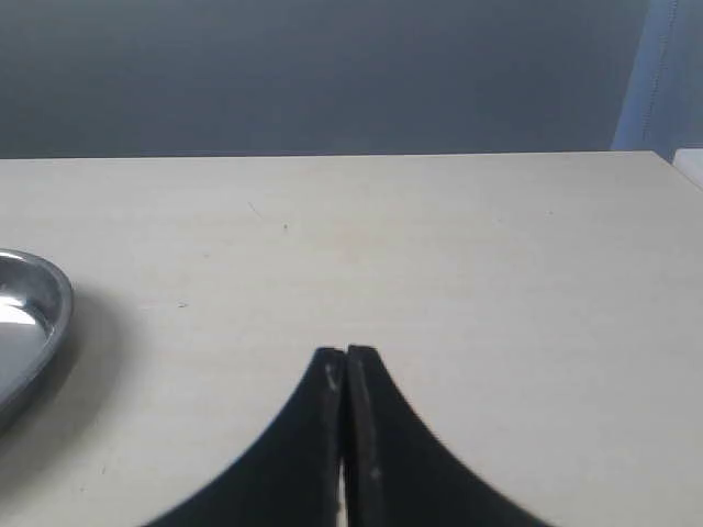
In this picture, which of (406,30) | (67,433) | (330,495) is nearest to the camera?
(330,495)

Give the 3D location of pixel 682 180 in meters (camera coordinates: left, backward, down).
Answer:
(-0.344, -0.566, -0.063)

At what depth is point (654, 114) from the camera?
818mm

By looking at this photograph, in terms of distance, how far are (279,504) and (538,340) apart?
341 millimetres

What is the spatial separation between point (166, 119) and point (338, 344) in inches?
24.71

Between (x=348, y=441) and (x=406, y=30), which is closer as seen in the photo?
(x=348, y=441)

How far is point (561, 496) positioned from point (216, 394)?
0.667 ft

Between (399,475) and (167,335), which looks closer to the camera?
(399,475)

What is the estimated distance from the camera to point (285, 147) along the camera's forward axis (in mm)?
888

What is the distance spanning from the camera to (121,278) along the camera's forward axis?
44.1 centimetres

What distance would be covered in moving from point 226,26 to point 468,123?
39.3 centimetres

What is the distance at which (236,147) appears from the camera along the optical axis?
0.886 m

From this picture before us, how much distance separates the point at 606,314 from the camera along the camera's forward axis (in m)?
0.393

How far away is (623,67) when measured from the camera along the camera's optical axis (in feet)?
2.648

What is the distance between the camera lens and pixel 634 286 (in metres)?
0.420

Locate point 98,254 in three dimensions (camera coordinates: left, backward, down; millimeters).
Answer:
(218, -473, 11)

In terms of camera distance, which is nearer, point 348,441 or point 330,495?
point 330,495

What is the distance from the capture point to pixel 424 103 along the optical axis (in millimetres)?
845

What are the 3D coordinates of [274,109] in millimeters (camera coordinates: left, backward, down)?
(118, -845, -207)

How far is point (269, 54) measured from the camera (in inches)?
31.25

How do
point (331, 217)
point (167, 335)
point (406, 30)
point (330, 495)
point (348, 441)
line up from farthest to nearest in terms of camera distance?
point (406, 30) → point (331, 217) → point (167, 335) → point (348, 441) → point (330, 495)

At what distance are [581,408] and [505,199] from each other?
10.25 inches

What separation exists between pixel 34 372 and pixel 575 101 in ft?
2.626
